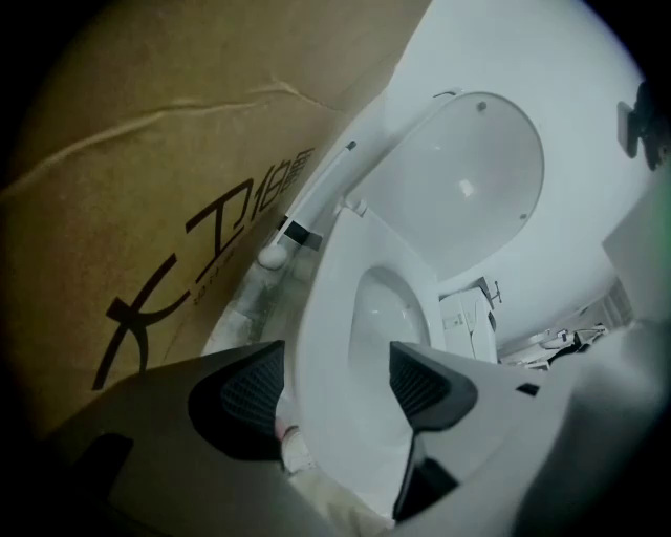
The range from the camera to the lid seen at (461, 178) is nine inches.
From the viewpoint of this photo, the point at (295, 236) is twenty-seven inches away.
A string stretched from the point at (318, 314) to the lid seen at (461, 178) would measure thirteen inches.
